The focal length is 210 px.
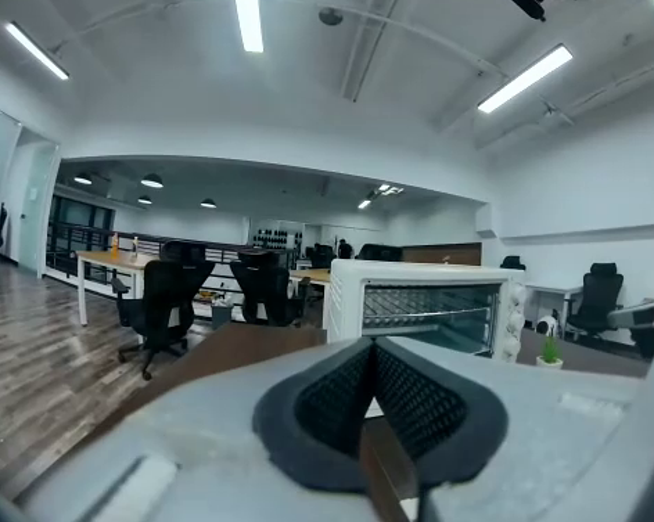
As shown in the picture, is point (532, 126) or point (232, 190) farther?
point (232, 190)

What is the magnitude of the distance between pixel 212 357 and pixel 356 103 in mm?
3278

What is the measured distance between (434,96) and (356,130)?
126.7 centimetres

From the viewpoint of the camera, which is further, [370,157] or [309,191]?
[309,191]

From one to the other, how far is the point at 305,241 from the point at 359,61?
10.751 ft

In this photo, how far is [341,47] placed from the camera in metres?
1.700

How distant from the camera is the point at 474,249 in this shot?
3.444m

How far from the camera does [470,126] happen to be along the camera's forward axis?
2420 millimetres

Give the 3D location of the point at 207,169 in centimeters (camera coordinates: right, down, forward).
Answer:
(-252.2, -177.3, 385.3)

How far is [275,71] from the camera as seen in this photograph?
2243 millimetres

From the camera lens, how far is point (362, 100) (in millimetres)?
2479

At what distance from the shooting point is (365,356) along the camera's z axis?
104 mm

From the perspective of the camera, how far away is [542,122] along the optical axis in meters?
1.473

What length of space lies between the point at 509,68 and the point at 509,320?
2.733m

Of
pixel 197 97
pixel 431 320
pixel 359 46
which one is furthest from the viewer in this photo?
pixel 197 97

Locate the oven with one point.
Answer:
(426,309)

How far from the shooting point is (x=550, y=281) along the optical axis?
1.928 meters

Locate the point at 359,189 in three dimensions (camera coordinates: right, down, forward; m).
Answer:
(0.676, -1.544, 4.253)
